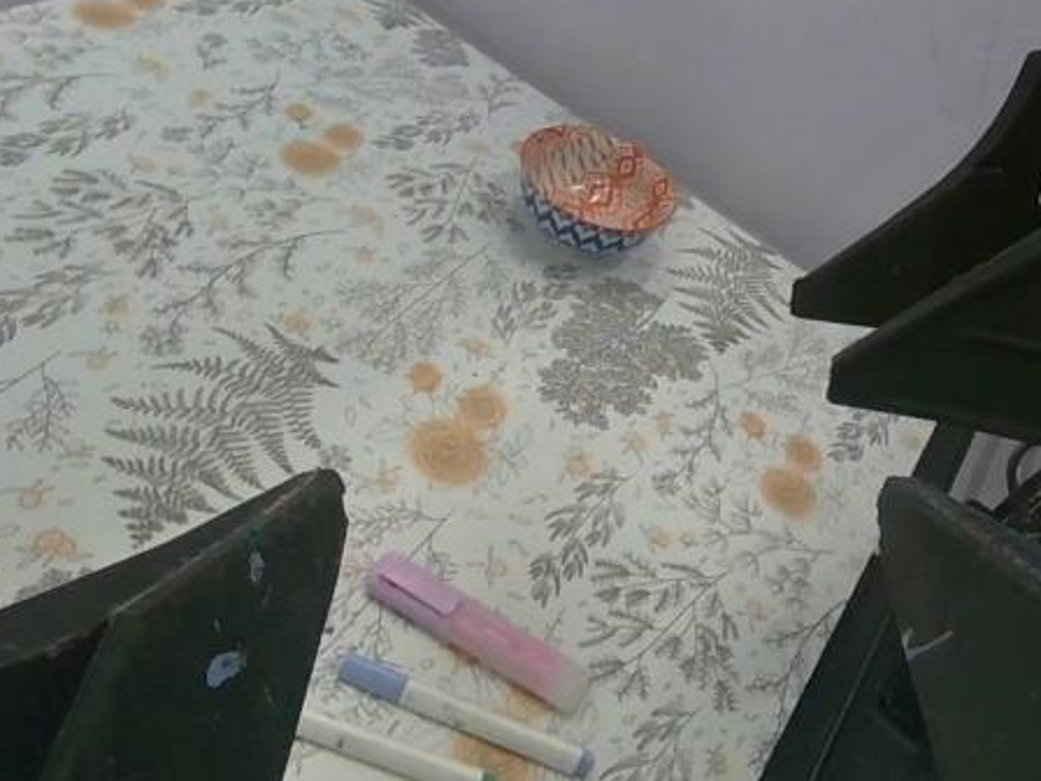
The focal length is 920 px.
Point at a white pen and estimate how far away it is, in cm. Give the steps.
Location: (361, 672)
Opposite edges: (340, 662), (590, 769)
Size in pixels = √((590 − 340)² + (769 − 662)²) = 272 px
Actual size ≈ 12.3 cm
Distance from the camera = focal length × actual size / size in pixels = 920 × 12.3 / 272 = 41.6 cm
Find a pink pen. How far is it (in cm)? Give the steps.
Location: (400, 584)
Opposite edges: (375, 569), (583, 696)
Size in pixels = √((583 − 375)² + (696 − 569)²) = 244 px
Actual size ≈ 11.6 cm
Distance from the camera = focal length × actual size / size in pixels = 920 × 11.6 / 244 = 43.7 cm
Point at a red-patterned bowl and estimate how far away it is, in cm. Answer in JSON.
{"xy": [598, 191], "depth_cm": 69.2}
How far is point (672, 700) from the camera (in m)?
0.46
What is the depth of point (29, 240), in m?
0.51
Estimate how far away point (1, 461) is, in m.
0.42
